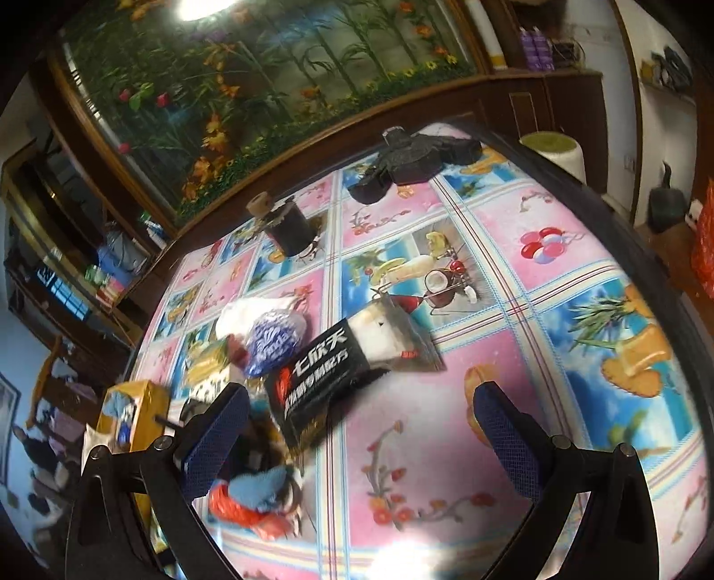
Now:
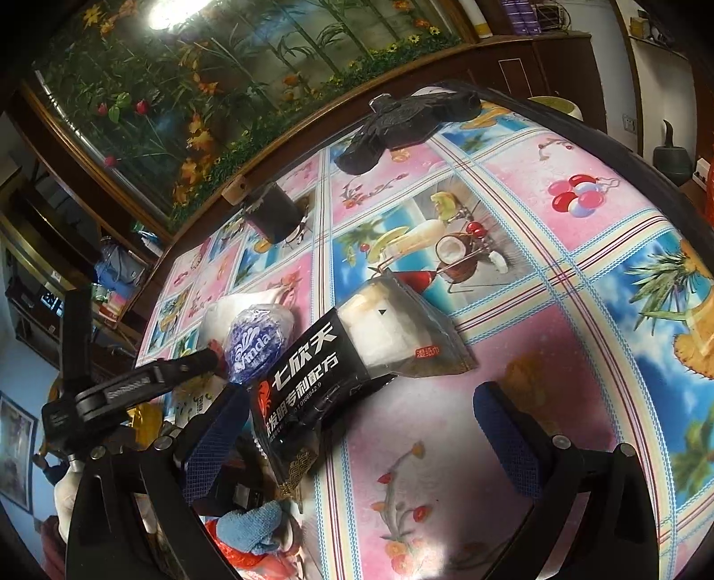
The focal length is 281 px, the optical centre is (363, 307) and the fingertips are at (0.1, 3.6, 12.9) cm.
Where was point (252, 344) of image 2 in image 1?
[273, 340]
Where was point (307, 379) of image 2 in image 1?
[323, 366]
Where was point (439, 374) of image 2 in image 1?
[417, 371]
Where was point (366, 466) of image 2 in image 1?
[358, 437]
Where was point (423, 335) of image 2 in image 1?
[409, 344]
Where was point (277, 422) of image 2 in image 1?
[296, 398]
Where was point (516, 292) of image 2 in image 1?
[480, 318]
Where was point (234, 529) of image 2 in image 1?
[245, 486]
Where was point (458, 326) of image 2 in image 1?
[434, 340]
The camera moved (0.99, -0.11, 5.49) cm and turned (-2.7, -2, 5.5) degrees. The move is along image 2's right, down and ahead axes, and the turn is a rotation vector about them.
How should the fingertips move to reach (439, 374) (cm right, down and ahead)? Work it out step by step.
Match in image 1: (417, 371)
Lens distortion: small
With the camera's turn undone = (417, 371) rotated by (2.7, 2, -5.5) degrees = (432, 352)
Parallax in y = 352 - 374 = -22 px
Pixels from centre = 352 - 307 = 45 px
Depth = (focal length * move down - pixels from centre * move ahead) / parallax = (281 * (-0.11) - 45 * 5.49) / (-22) = (-30.91 - 247.05) / (-22) = -277.96 / (-22) = 12.6 cm
Right of the camera = (x - centre x) * depth / focal length = (439 - 363) * 12.6 / 281 = 3.4 cm
Down from the camera = (y - centre y) * depth / focal length = (374 - 307) * 12.6 / 281 = 3.0 cm
From the fingertips = (right, down, depth) - fingertips = (3.4, 3.0, 12.6) - (0.1, 3.6, 12.9) = (3.3, -0.6, -0.3) cm
Between the fingers? maybe
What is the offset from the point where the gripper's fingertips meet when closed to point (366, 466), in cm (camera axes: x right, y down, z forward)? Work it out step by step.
Match in image 1: (358, 437)
Lens distortion: too large to triangulate
Depth by eye: about 13.3 cm
Right of the camera: about 0.1 cm
Down from the camera: about 8.5 cm
From the fingertips = (right, down, depth) - fingertips = (0.1, 8.5, 13.3) - (0.1, 3.6, 12.9) = (0.0, 4.9, 0.4) cm
Between the fingers? no
